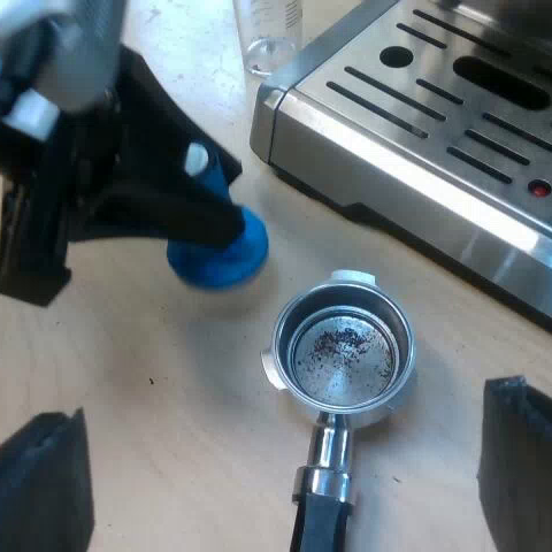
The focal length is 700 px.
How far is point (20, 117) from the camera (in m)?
0.25
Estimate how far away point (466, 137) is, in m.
0.36
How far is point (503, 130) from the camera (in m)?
0.36
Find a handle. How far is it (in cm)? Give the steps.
Pixel: (320, 529)
Endpoints: (296, 521), (345, 530)
Apparent size = √((345 − 296)² + (530 − 521)²) = 50 px
Actual size ≈ 2.0 cm
Distance from the camera = focal length × actual size ÷ apparent size = 700 × 2.0 ÷ 50 = 28.0 cm
